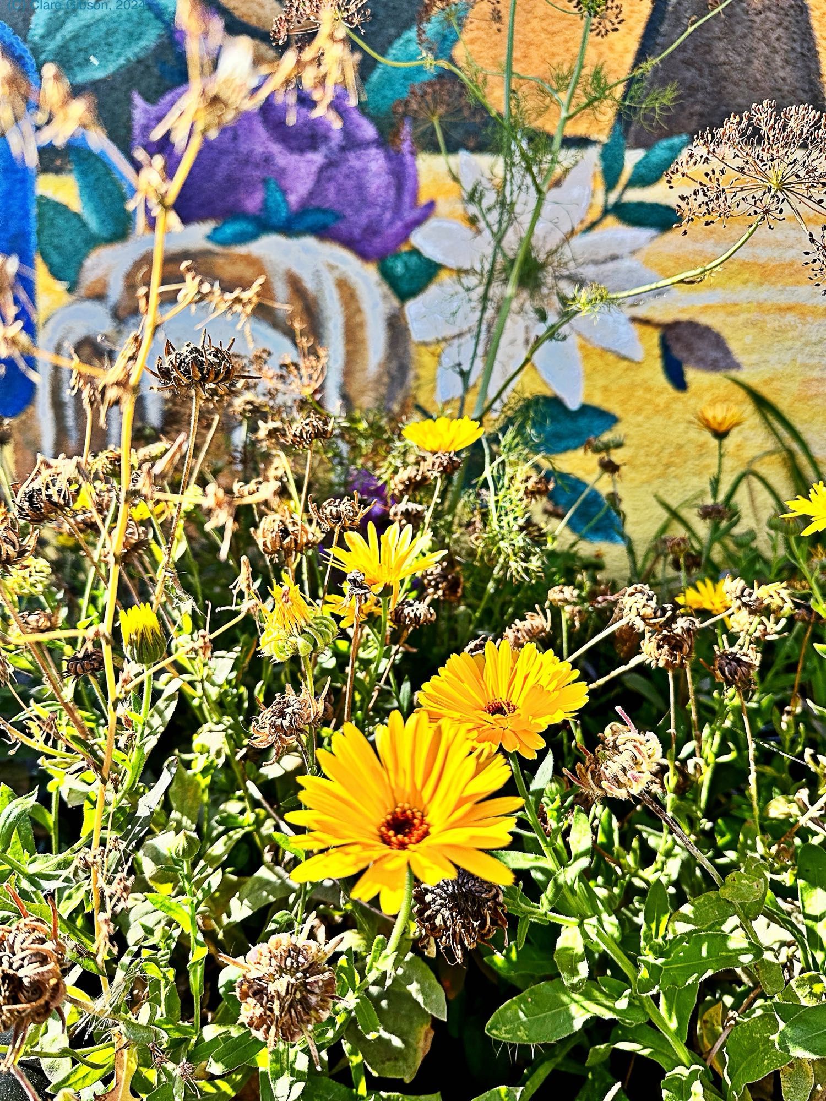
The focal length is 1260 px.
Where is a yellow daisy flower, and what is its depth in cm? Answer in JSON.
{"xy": [403, 810], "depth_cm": 30.7}
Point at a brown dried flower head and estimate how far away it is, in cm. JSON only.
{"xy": [286, 986], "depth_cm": 29.4}
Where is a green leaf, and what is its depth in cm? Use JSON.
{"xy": [548, 1013], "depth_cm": 35.3}
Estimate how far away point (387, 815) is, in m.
0.306
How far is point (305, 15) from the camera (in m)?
0.516
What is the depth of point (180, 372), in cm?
32.5
